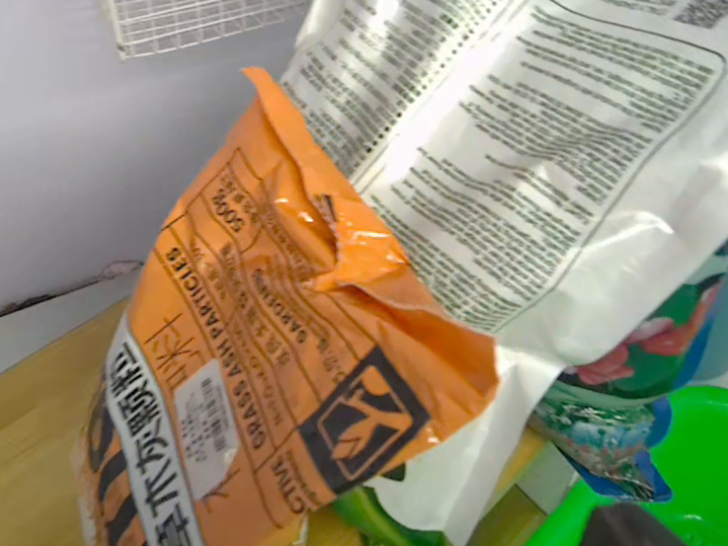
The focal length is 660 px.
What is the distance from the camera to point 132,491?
222 millimetres

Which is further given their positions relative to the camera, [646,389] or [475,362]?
[646,389]

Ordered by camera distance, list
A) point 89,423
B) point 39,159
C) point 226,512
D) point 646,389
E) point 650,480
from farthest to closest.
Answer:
point 39,159 → point 650,480 → point 646,389 → point 89,423 → point 226,512

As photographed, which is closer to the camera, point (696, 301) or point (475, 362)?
point (475, 362)

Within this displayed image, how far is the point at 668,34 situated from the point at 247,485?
18.6 centimetres

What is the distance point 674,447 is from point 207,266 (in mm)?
388

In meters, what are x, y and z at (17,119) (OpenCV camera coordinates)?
(-0.278, -0.114, 0.491)

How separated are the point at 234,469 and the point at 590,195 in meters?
0.136

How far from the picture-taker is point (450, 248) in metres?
0.247

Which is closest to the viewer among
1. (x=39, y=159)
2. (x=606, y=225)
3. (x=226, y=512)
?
(x=226, y=512)

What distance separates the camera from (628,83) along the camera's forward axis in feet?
0.738

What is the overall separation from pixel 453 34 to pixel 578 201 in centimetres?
7.6

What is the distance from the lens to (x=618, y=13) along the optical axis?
231 mm

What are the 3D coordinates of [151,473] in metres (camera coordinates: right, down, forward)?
(-0.070, 0.060, 0.221)

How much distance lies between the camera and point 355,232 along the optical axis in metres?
0.219

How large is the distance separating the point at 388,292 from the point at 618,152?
85 mm

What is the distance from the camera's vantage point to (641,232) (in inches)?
8.64

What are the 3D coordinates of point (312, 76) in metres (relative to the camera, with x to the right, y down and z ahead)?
(-0.024, -0.081, 0.284)

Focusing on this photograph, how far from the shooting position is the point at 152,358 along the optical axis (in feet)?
0.766

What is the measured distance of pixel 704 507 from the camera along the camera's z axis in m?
0.532

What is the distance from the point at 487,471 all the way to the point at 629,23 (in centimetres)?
15.7

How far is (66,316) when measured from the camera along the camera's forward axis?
0.613 meters

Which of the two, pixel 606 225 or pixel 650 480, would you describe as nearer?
pixel 606 225
